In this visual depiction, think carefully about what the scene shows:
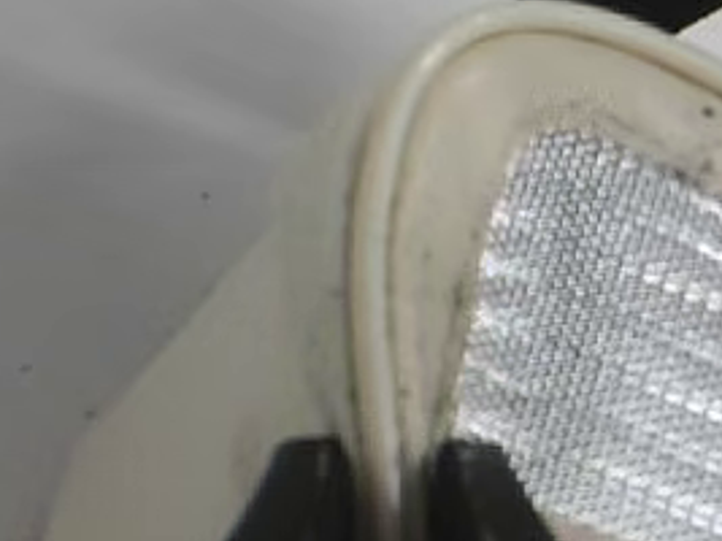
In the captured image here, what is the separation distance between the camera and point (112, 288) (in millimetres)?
210

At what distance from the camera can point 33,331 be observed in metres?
0.204

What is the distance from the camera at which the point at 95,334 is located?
0.207 metres

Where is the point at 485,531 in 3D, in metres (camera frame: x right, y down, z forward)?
(0.009, 0.019, 0.097)

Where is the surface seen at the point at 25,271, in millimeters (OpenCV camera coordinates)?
(-52, 0, 206)

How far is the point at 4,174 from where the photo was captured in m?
0.207

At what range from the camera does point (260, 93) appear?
0.226 meters

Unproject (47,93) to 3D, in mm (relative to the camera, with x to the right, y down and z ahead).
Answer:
(-50, -29, 212)

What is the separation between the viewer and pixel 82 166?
0.212 meters

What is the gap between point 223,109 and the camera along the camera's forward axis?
0.729 feet

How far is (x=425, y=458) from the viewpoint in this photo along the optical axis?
11.3cm

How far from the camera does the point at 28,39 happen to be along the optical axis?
0.698 ft
